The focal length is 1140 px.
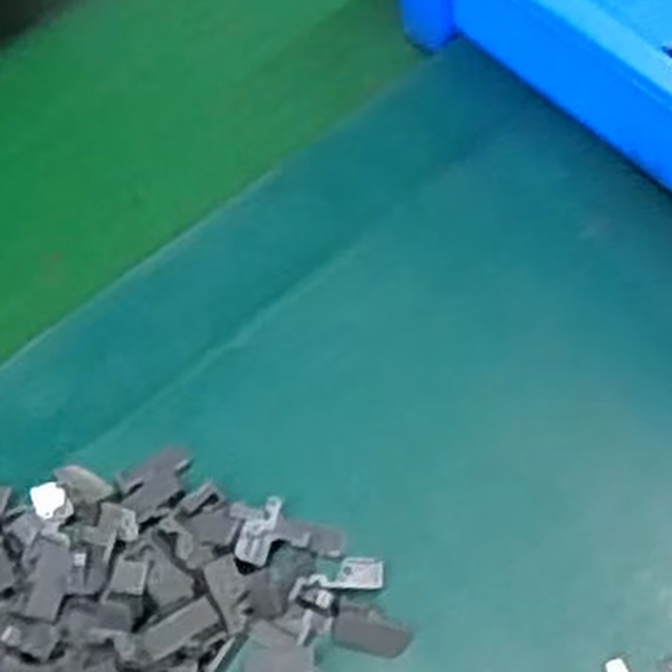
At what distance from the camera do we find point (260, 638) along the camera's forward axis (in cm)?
33.7

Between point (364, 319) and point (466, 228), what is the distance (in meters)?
0.051

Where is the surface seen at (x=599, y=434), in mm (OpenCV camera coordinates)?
(84, 31, 360)

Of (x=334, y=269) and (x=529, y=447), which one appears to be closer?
(x=529, y=447)

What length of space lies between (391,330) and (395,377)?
18mm

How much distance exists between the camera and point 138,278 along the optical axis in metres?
0.411

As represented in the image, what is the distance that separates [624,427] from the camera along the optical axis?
1.180 feet

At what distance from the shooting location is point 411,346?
14.95 inches

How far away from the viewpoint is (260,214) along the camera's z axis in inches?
16.20

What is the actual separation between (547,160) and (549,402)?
9.7cm

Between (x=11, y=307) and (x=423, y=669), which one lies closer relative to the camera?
(x=423, y=669)

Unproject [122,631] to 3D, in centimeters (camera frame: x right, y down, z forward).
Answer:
(-6.1, 8.5, 33.0)

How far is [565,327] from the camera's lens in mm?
378

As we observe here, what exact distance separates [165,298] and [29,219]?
73 millimetres

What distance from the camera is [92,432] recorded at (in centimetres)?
37.5

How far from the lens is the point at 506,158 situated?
413mm

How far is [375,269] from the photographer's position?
15.57 inches

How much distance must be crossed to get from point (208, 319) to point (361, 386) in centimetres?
6.1

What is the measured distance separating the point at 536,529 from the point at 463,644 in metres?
0.042

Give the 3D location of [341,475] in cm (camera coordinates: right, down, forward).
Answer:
(0.2, 4.4, 35.9)

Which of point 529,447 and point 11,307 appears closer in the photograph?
point 529,447
